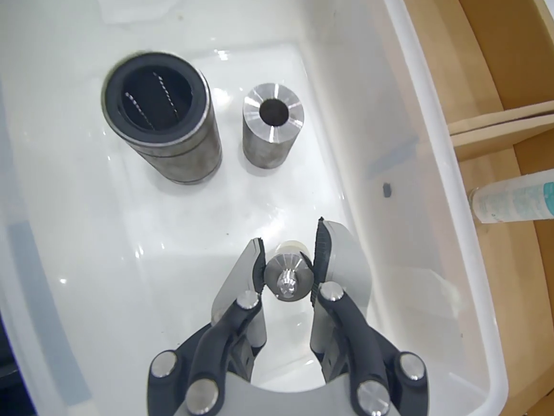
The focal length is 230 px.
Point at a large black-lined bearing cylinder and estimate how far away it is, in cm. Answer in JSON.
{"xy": [156, 100], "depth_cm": 12.6}
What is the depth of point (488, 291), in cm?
11.1
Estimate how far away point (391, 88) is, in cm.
12.1
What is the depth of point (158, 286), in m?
0.170
